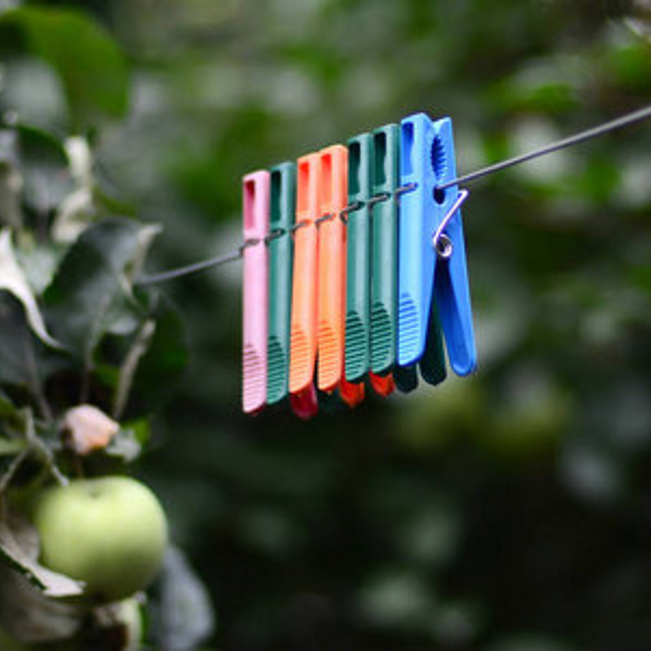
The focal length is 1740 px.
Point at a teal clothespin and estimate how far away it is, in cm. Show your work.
Pixel: (281, 281)
Endpoints: (274, 402), (283, 163)
Span in the image = sqrt((283 - 274)^2 + (402 - 163)^2) = 239 px
Actual span ≈ 7.5 cm
Depth = focal length * actual span / span in the image = 1740 * 7.5 / 239 = 54.6 cm
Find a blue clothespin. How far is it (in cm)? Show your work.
Pixel: (432, 246)
Endpoints: (424, 113), (458, 374)
Span in the image = sqrt((458 - 424)^2 + (374 - 113)^2) = 263 px
Actual span ≈ 7.6 cm
Depth = focal length * actual span / span in the image = 1740 * 7.6 / 263 = 50.3 cm
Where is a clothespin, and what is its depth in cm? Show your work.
Pixel: (385, 257)
Endpoints: (383, 393), (387, 124)
Span in the image = sqrt((387 - 383)^2 + (393 - 124)^2) = 269 px
Actual span ≈ 7.8 cm
Depth = focal length * actual span / span in the image = 1740 * 7.8 / 269 = 50.5 cm
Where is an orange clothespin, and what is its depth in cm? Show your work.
Pixel: (333, 265)
Endpoints: (330, 389), (333, 146)
Span in the image = sqrt((333 - 330)^2 + (389 - 146)^2) = 243 px
Actual span ≈ 7.3 cm
Depth = focal length * actual span / span in the image = 1740 * 7.3 / 243 = 52.3 cm
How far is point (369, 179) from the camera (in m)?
0.520
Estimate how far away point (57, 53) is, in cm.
70.3
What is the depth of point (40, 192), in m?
0.646
